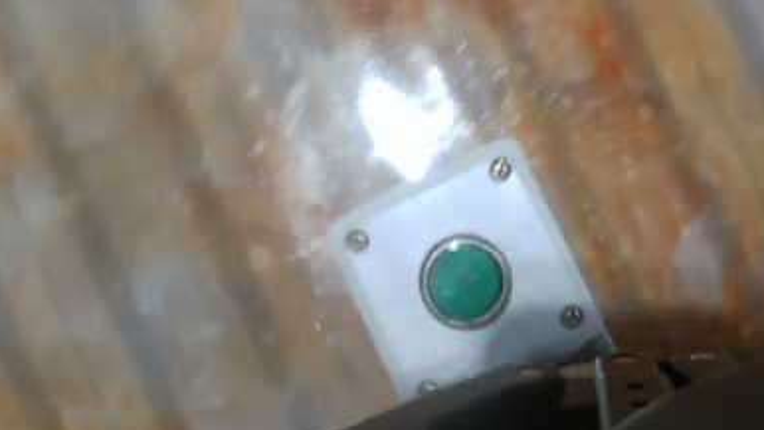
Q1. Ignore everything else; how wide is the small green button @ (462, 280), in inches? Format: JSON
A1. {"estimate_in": 1.0}

